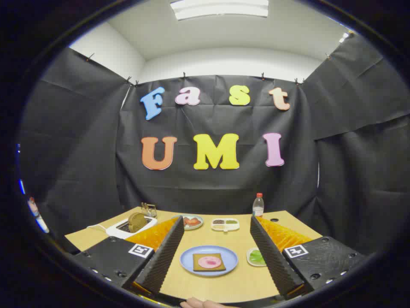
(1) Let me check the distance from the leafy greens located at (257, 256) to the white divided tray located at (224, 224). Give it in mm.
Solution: 344
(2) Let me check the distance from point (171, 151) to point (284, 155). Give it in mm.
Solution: 929
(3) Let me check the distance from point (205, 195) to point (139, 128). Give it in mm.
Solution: 905
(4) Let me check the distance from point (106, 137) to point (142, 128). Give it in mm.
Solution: 379
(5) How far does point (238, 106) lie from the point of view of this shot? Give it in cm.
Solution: 111.7
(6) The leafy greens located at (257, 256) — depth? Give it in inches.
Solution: 13.7
